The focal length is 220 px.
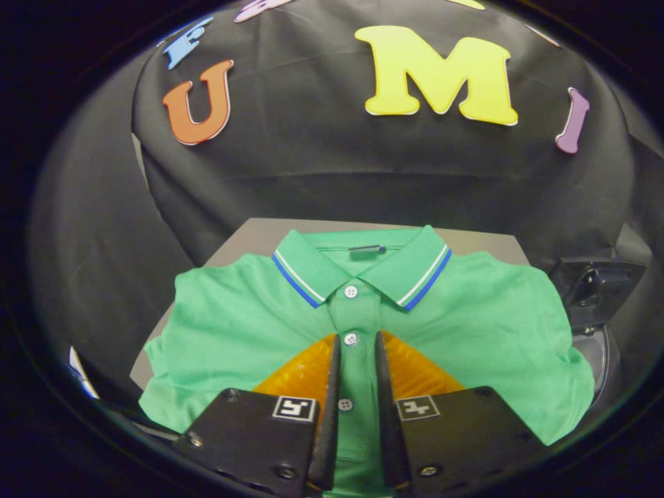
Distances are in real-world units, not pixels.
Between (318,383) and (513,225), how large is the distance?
725 millimetres

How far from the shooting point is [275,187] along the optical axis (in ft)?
2.04

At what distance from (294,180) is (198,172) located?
1.198ft

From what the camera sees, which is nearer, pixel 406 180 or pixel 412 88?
pixel 412 88

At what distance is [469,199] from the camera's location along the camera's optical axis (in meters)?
0.51

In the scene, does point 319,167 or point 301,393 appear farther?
point 319,167

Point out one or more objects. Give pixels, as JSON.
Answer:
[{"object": "grey board", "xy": [259, 238]}]

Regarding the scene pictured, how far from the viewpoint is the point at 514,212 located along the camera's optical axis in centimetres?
48.7

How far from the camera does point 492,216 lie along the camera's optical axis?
0.52 m

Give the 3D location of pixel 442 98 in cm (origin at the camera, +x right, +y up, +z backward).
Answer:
(22.7, 39.1, -33.5)

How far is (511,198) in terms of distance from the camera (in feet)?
1.52

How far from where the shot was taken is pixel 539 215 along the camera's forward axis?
0.46 m

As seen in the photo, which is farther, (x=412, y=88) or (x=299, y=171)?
(x=299, y=171)

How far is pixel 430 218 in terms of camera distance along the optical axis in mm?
582

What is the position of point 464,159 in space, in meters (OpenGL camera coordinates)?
(0.318, 0.260, -0.437)

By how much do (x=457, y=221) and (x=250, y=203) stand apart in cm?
64.3

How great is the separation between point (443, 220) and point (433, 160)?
206mm

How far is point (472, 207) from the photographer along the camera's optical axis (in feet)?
1.72
